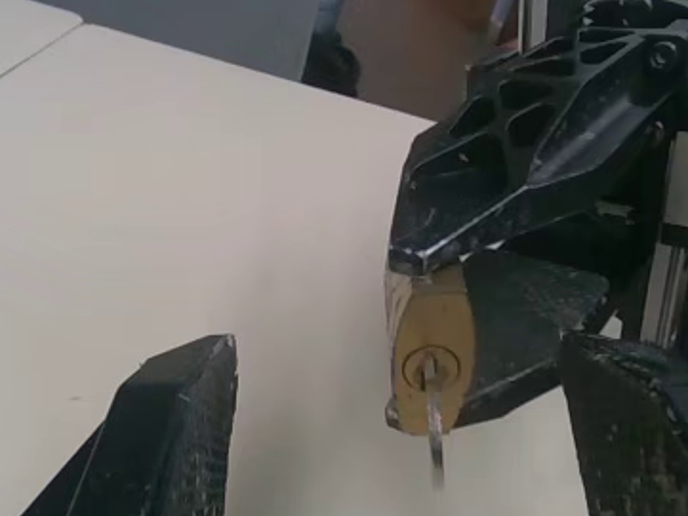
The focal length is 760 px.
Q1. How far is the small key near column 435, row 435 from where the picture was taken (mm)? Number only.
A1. 104

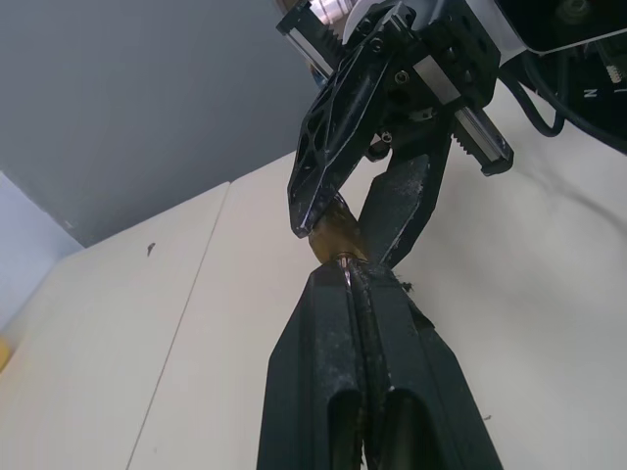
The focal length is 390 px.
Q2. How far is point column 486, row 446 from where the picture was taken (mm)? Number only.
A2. 56

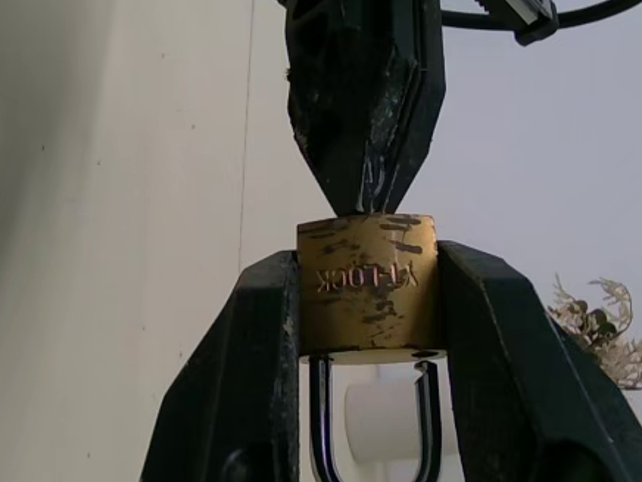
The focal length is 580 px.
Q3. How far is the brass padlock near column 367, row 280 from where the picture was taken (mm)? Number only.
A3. 93

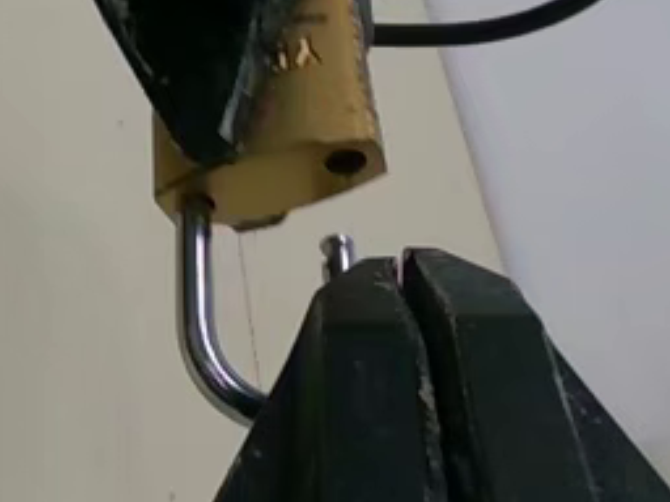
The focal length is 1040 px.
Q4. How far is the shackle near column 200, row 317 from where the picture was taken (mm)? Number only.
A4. 115

